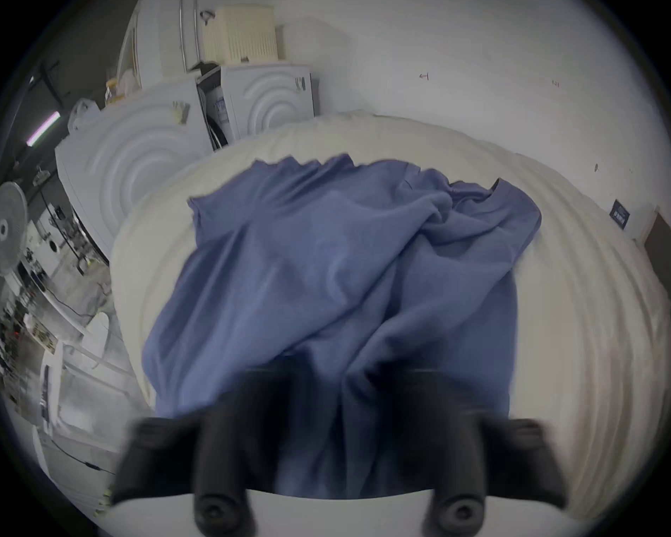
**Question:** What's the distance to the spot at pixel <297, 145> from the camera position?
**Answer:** approx. 15.8in

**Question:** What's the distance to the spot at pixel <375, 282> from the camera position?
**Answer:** approx. 6.2in

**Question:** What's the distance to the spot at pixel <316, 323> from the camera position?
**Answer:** approx. 5.5in

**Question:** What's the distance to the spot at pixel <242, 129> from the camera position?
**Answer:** approx. 25.8in

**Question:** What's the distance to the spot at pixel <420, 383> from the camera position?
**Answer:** approx. 3.5in

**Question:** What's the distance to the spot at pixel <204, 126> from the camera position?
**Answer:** approx. 20.3in

